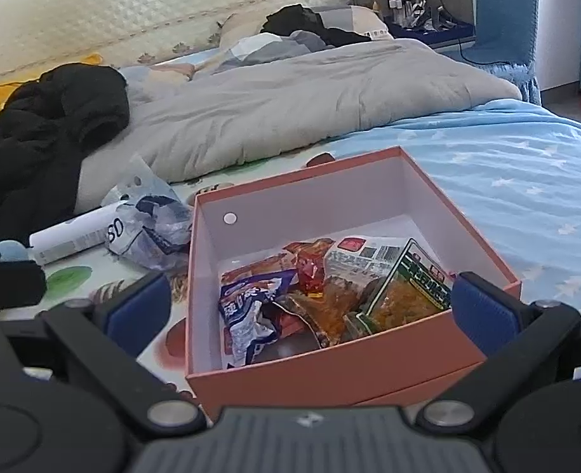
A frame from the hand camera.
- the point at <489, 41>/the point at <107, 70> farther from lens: the point at <489, 41>
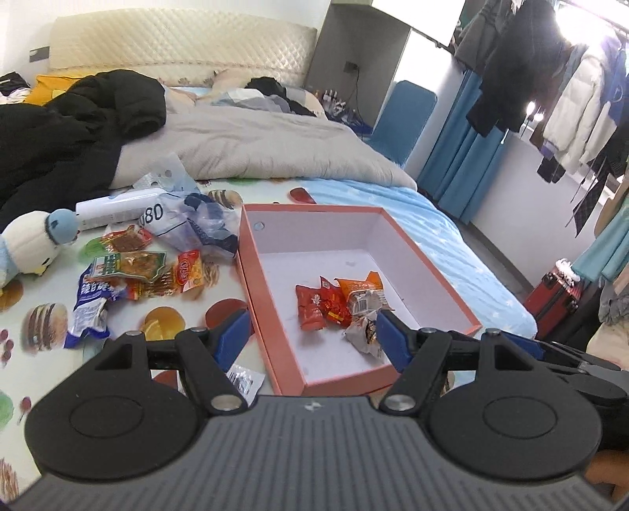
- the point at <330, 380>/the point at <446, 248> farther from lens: the point at <446, 248>
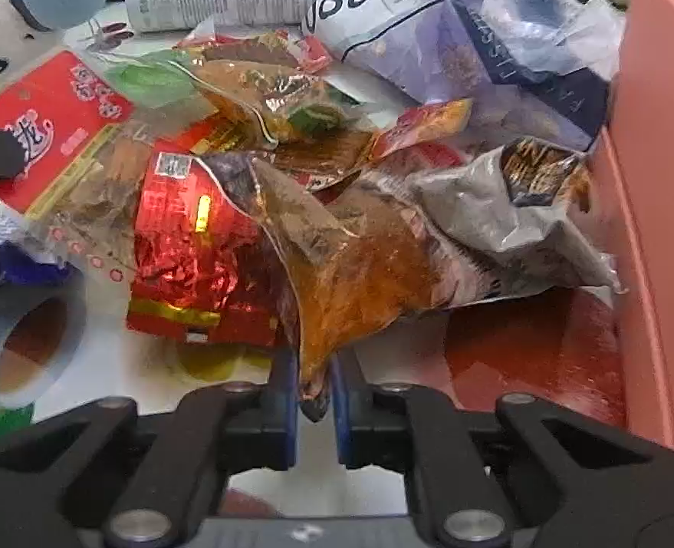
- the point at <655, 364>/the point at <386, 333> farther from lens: the point at <386, 333>
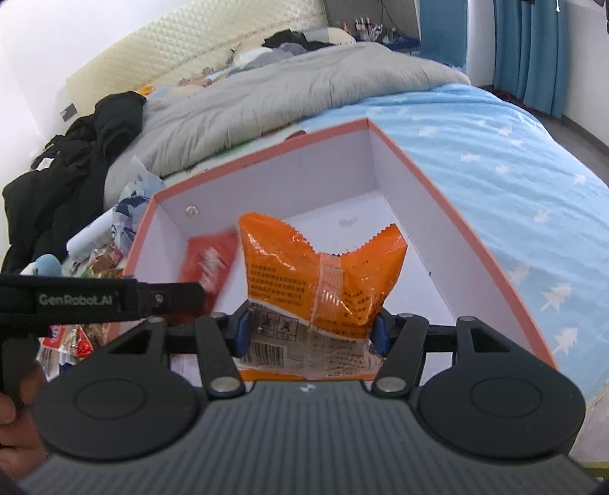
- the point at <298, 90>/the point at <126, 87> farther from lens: the point at <126, 87>
